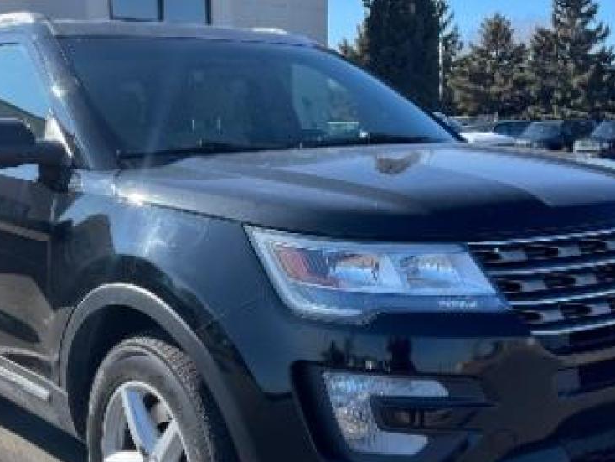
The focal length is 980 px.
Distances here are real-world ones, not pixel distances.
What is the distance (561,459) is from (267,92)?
6.81 feet

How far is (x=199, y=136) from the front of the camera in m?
3.63

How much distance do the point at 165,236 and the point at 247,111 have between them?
3.60 feet

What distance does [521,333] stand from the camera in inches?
100

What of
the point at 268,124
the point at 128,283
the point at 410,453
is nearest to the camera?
the point at 410,453

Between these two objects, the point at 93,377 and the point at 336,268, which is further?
the point at 93,377

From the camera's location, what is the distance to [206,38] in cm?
422

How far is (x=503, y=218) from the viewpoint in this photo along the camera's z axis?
2.65 meters

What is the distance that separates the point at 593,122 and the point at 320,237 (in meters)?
32.0

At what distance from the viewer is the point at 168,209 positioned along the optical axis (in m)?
2.96

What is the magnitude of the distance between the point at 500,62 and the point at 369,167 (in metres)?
45.3

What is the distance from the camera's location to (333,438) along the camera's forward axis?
2.54 m

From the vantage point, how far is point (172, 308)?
2.85 metres

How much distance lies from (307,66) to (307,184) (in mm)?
1643

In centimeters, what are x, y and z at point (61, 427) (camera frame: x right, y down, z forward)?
(-91, 72, 363)

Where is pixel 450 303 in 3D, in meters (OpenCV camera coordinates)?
(0.37, 0.19, 2.52)

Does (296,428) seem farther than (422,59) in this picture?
No

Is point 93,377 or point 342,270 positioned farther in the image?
point 93,377

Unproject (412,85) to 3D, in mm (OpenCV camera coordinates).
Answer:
(3179, -4385, 29353)

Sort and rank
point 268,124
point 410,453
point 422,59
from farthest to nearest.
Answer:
point 422,59 → point 268,124 → point 410,453

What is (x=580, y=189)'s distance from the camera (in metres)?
2.93

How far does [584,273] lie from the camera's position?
8.92 feet

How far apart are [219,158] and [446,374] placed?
1.30 meters
